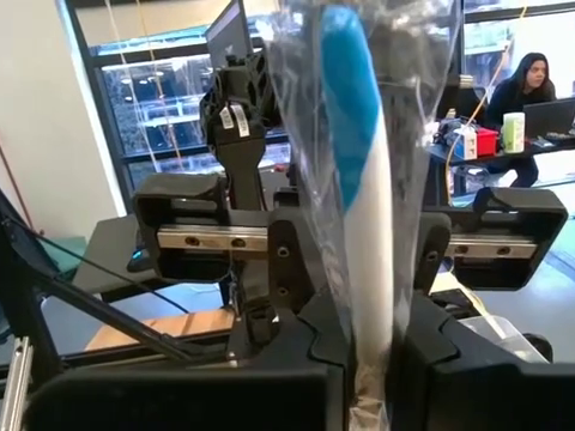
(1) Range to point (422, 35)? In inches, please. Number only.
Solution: 2.7
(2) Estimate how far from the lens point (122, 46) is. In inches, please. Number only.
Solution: 134.4
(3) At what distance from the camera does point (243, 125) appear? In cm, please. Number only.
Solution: 49.6
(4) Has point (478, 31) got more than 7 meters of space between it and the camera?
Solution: nope
